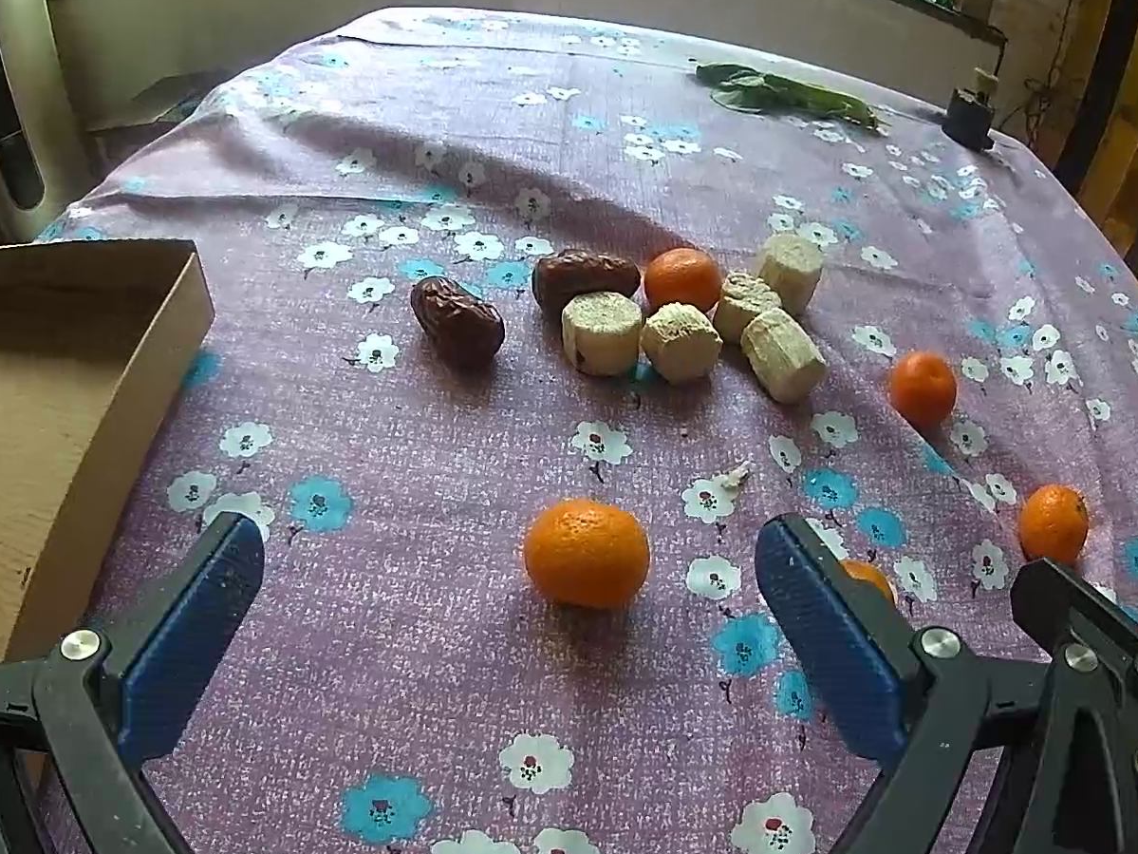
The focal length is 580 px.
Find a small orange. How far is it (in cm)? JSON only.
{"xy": [584, 547], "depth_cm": 14.8}
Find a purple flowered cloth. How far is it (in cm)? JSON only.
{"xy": [409, 749], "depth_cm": 13.2}
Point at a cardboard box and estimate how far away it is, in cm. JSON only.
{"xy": [29, 368], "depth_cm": 20.9}
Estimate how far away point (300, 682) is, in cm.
14.4
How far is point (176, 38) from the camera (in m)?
1.327
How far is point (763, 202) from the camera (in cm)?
34.2
